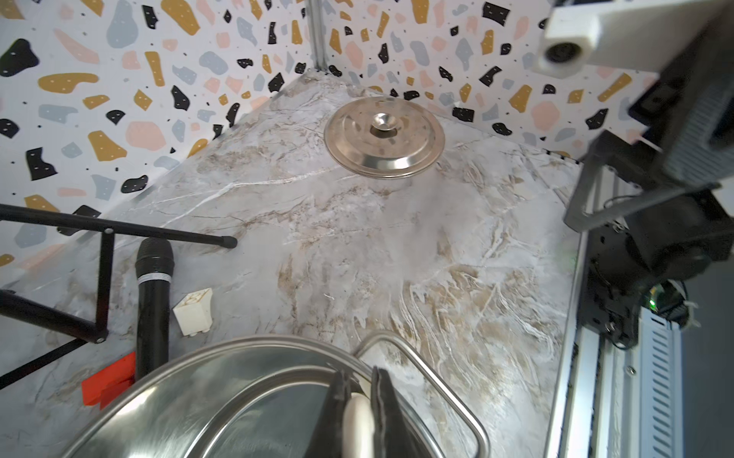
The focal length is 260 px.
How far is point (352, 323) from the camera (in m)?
0.36
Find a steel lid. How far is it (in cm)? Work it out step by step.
Pixel: (383, 136)
Edges: (324, 137), (444, 137)
Span in the image = 444 − 324 = 120 px
Real span ≈ 26.4 cm
Distance from the camera = focal length × real span ÷ span in the image = 260 × 26.4 ÷ 120 = 57.2 cm
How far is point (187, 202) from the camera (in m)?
0.47
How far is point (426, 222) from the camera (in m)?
0.45
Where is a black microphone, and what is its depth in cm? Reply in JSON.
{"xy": [154, 264], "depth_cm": 35.9}
